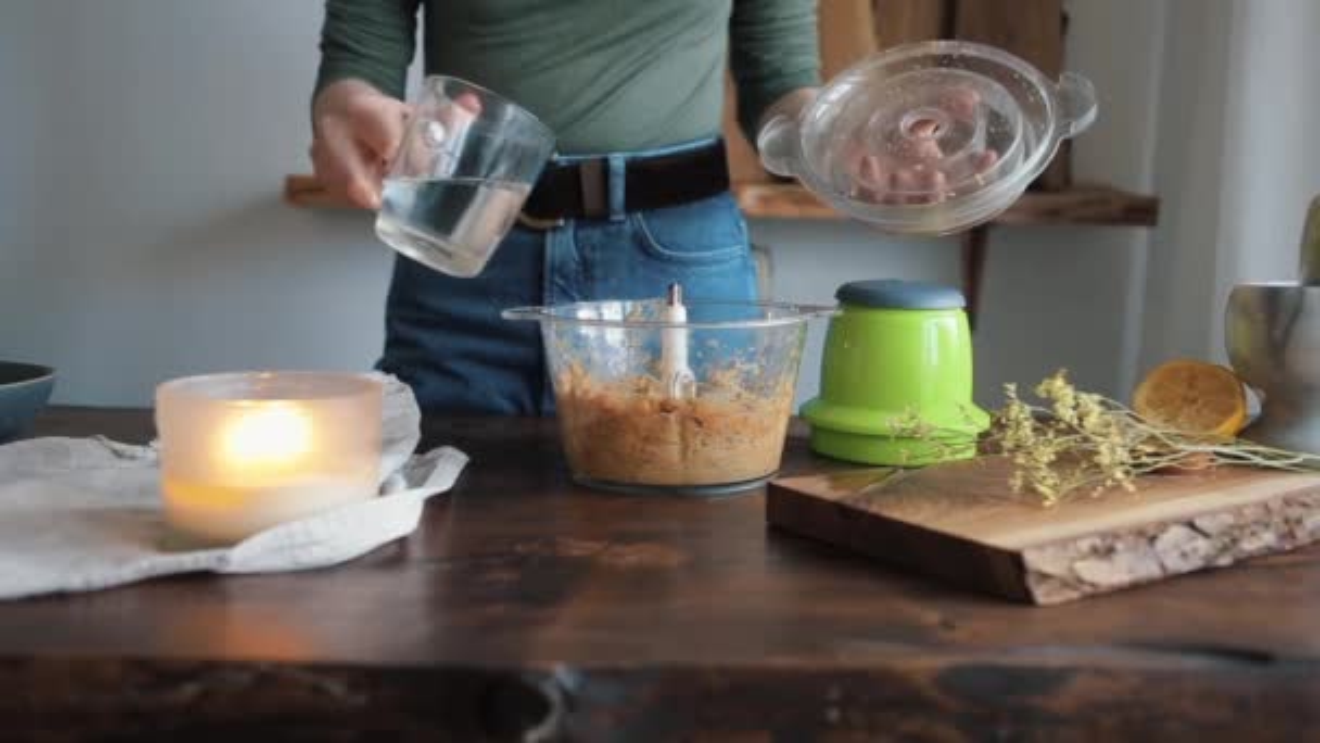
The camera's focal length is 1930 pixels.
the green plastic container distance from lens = 47.0 inches
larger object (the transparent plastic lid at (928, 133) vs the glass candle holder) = the transparent plastic lid
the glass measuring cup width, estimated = 3.1 inches
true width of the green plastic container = 4.5 inches
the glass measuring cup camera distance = 44.0 inches
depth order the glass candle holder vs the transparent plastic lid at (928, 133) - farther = the transparent plastic lid
